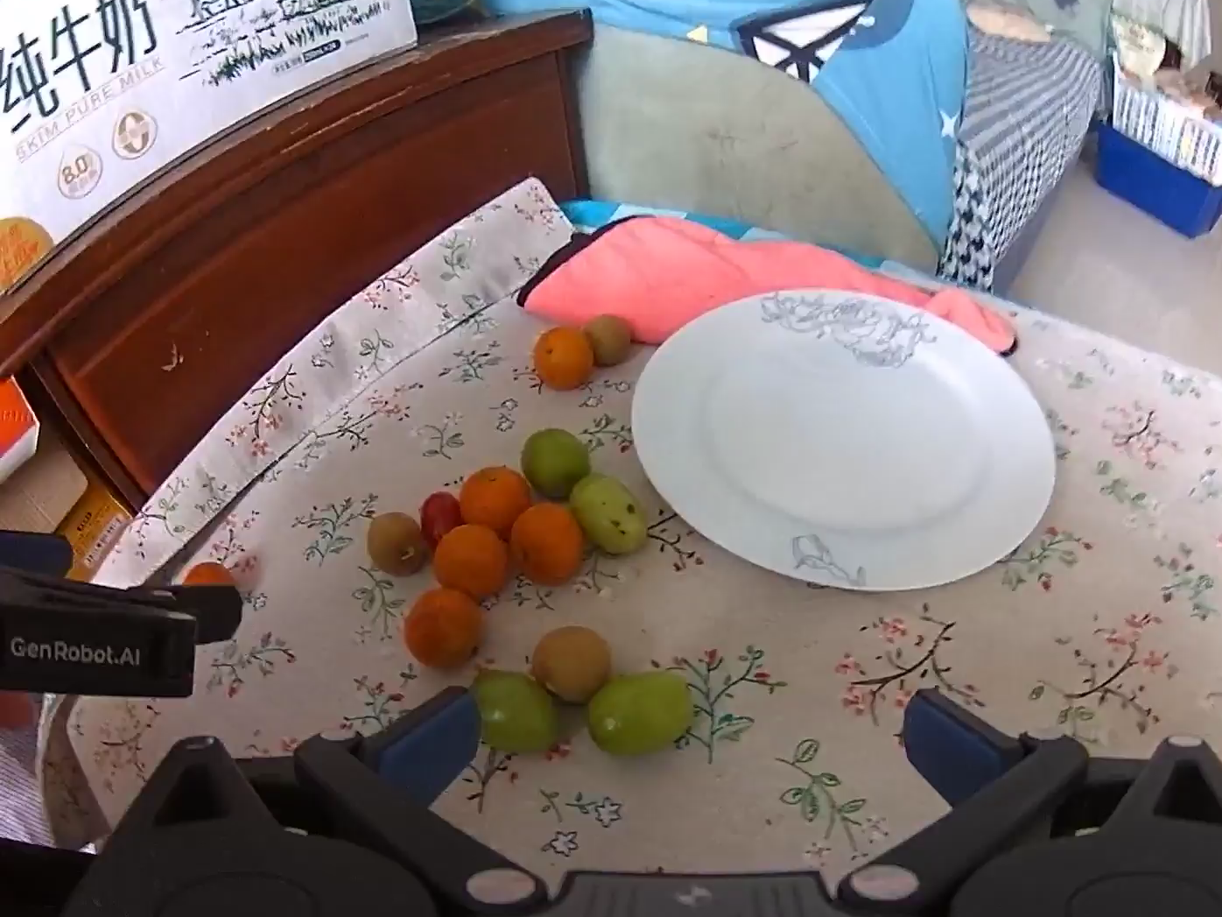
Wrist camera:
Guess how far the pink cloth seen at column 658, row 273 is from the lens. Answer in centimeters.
36.8cm.
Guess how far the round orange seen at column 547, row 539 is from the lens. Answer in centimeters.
25.0cm.
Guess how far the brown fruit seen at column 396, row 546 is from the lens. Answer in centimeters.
25.8cm.
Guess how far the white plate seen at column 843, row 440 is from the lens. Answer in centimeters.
30.1cm.
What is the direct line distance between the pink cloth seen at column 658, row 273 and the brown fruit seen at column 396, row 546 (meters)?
0.223m.
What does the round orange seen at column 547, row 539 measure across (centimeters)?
2.9cm.
